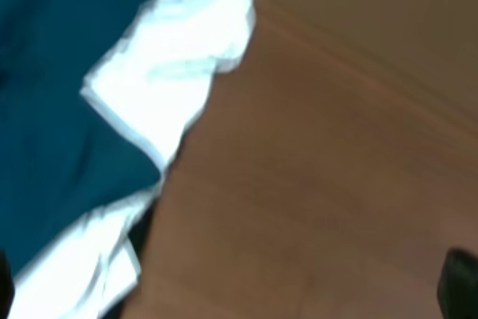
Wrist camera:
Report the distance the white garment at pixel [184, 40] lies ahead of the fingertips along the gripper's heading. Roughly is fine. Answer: 36 centimeters
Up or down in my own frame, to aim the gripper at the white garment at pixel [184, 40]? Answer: down
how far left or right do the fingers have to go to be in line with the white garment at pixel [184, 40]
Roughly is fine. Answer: left: 4 centimeters
